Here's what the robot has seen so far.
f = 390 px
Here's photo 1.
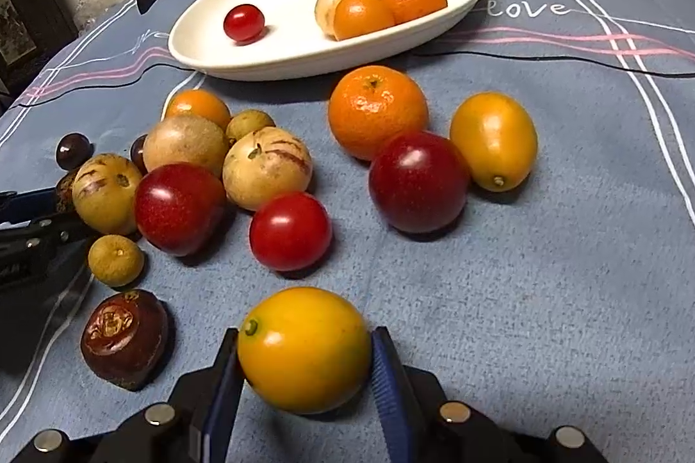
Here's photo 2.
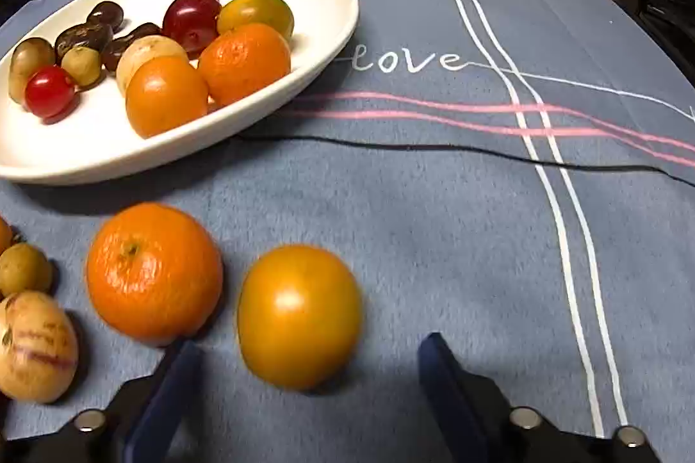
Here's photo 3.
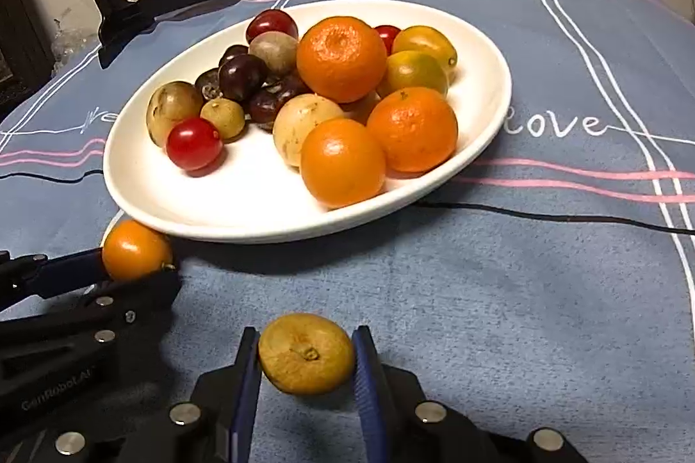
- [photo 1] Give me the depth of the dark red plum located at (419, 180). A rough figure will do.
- 5 inches
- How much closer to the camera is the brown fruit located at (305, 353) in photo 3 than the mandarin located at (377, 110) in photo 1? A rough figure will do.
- 2 inches
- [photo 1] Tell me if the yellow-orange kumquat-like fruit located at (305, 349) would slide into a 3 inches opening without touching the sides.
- Yep
